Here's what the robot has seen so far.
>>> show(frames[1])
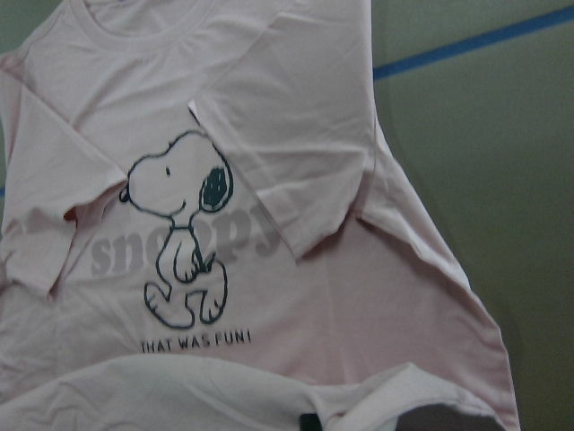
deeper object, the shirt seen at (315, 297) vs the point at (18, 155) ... the point at (18, 155)
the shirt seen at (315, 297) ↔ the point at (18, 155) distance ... 36.5 cm
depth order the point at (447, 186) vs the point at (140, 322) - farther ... the point at (140, 322)
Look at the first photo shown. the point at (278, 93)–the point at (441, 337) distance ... 23.0 cm
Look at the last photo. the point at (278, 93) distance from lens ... 35.2 cm
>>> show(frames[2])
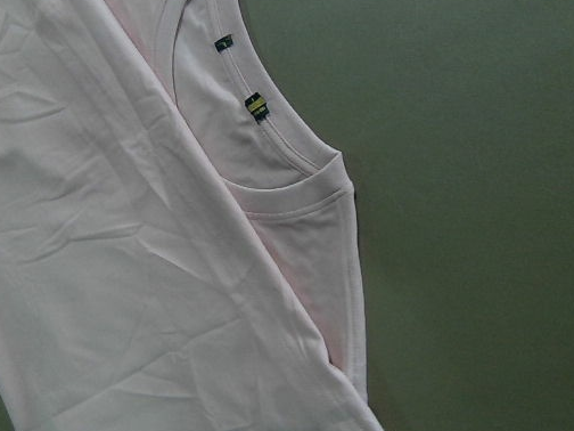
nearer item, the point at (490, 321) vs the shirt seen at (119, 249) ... the point at (490, 321)
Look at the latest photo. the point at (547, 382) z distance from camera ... 28.6 cm
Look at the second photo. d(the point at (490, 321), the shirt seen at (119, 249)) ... 25.9 cm
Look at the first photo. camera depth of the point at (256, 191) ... 35.1 cm
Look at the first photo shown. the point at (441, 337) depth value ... 29.4 cm
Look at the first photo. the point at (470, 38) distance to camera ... 30.4 cm
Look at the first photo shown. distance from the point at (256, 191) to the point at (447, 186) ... 15.1 cm
